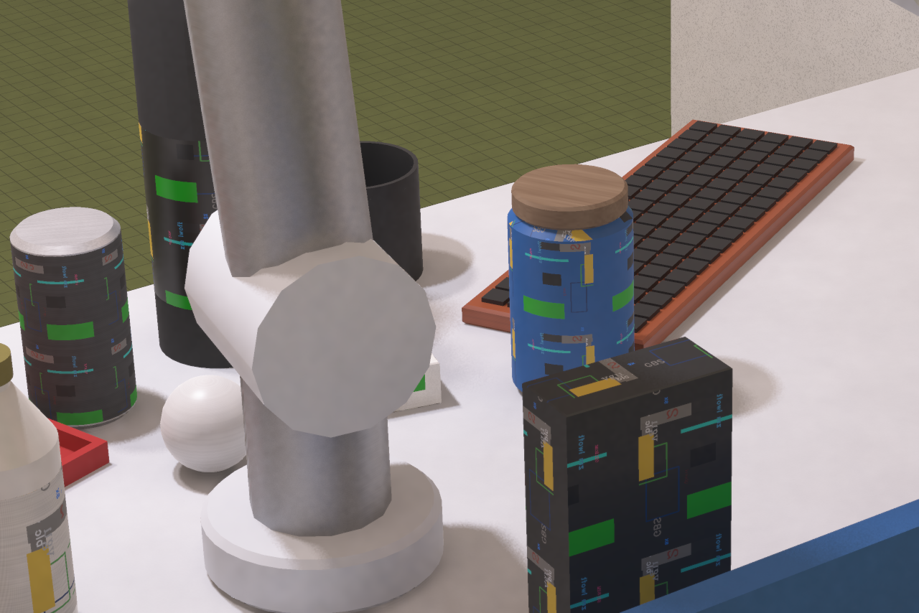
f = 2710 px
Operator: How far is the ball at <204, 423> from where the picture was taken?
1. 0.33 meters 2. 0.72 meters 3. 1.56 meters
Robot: 3. 1.56 meters
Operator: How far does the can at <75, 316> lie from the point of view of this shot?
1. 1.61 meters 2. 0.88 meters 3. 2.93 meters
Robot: 1. 1.61 meters
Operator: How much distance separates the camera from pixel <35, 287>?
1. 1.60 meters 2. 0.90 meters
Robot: 1. 1.60 meters
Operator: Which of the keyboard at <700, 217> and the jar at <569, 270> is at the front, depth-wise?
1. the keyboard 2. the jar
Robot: 2. the jar
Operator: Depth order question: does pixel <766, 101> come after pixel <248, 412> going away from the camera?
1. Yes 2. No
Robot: 1. Yes
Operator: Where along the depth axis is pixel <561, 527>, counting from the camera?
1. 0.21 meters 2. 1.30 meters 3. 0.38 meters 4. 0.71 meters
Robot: 2. 1.30 meters
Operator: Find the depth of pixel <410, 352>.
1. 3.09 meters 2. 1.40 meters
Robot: 2. 1.40 meters
